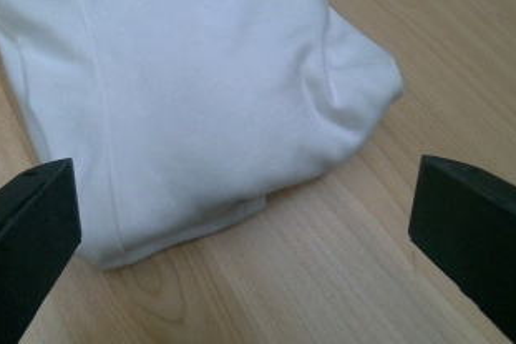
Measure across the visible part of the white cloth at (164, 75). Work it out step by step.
Physical span ≈ 14.8 cm
Endpoints: (28, 131), (331, 8)
Span in the image = sqrt((331 - 28)^2 + (131 - 8)^2) = 327 px
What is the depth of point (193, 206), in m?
0.132
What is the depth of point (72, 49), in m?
0.157
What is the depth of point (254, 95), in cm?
14.1
